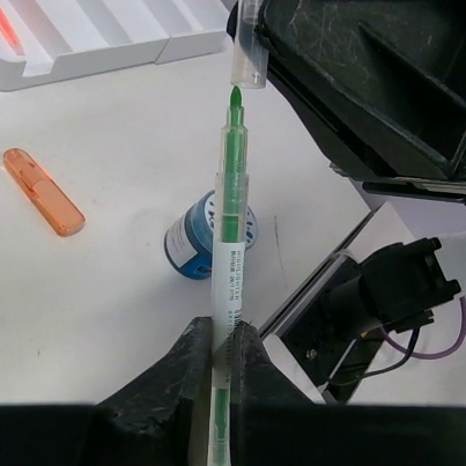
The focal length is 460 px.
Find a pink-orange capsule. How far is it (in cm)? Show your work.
Pixel: (43, 192)
Edges: (6, 150), (76, 232)
Apparent size = sqrt((76 - 6)^2 + (232 - 150)^2) = 108 px
Physical size ≈ 8.7 cm
Distance from the camera = focal length * physical size / apparent size = 460 * 8.7 / 108 = 37.1 cm
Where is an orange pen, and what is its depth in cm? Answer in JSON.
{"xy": [0, 20], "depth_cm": 42.2}
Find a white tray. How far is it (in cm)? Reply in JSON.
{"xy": [120, 44], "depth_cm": 49.4}
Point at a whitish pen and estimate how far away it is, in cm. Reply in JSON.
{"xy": [233, 248], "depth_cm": 13.2}
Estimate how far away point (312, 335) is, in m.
0.510
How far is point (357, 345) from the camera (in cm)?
56.8
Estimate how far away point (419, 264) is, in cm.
44.0
